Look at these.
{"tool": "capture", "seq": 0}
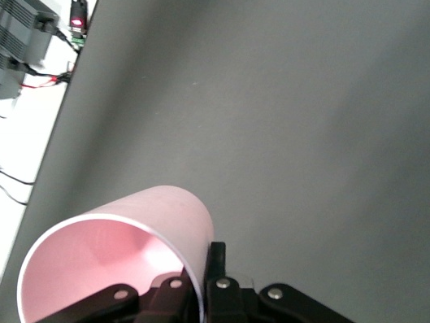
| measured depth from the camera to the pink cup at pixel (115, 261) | 18.8 centimetres |
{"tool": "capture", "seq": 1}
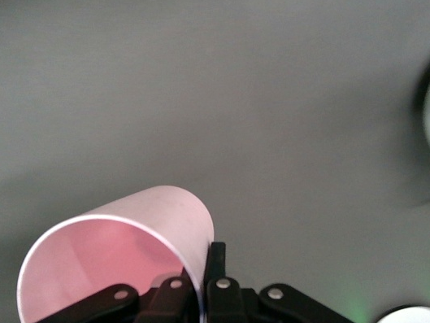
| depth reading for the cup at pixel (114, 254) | 18.6 centimetres |
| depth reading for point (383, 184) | 49.4 centimetres |
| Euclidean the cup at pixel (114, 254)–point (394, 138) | 44.0 centimetres |
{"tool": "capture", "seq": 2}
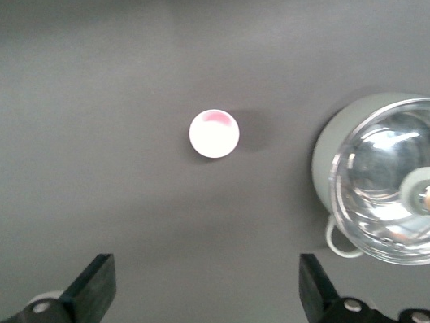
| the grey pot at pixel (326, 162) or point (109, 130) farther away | Point (109, 130) |
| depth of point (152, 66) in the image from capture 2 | 55.0 centimetres |
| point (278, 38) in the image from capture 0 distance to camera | 50.9 centimetres |
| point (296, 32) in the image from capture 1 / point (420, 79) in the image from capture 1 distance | 19.2 centimetres |
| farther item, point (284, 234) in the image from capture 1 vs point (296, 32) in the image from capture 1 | Point (284, 234) in the image from capture 1 |
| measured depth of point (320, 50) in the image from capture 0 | 49.6 centimetres |
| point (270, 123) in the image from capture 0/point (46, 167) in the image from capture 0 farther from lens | Point (46, 167) in the image from capture 0 |
